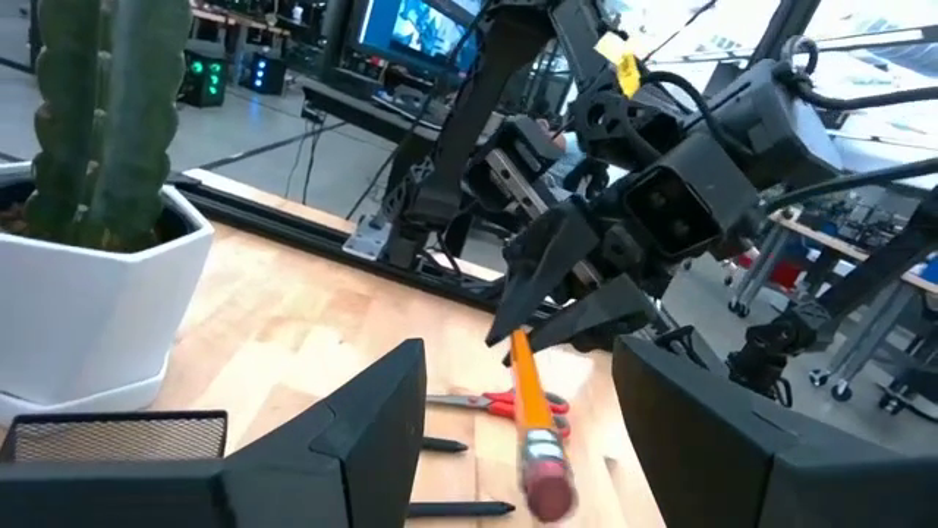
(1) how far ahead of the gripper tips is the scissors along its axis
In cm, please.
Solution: 32.1 centimetres
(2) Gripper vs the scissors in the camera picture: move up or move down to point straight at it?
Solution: down
